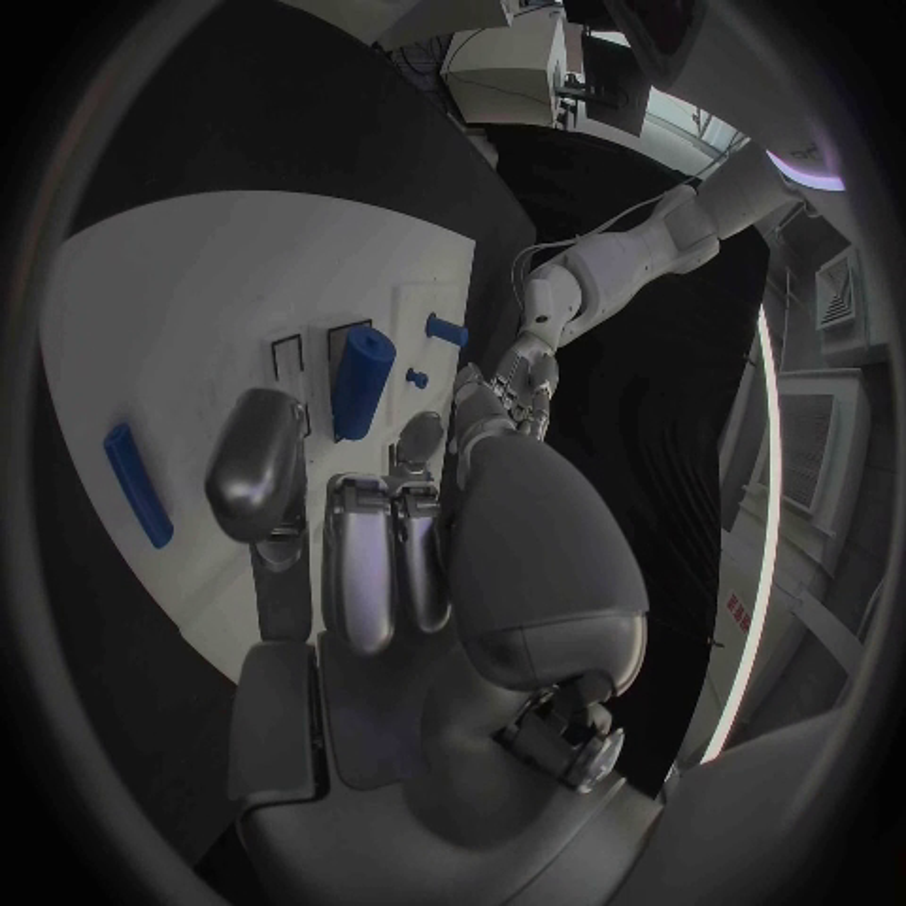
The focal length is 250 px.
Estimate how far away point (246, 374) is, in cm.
11.5
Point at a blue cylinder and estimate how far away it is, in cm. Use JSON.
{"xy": [367, 363], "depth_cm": 14.9}
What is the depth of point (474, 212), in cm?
27.5
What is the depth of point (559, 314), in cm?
34.1
